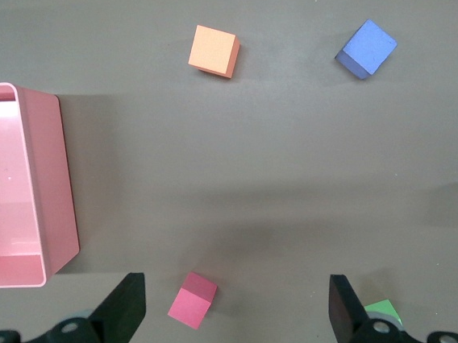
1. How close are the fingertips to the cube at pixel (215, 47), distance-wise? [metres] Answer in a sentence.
The cube at pixel (215, 47) is located 0.390 metres from the end effector's fingertips.
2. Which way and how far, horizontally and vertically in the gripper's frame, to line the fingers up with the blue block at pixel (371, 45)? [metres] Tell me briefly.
The gripper should go 0.177 metres right and 0.210 metres up.
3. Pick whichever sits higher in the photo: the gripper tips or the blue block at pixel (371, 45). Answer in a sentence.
In the photo, the blue block at pixel (371, 45) appears higher than the gripper tips.
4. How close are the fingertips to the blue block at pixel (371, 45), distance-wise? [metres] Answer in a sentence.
The blue block at pixel (371, 45) is located 0.417 metres from the end effector's fingertips.
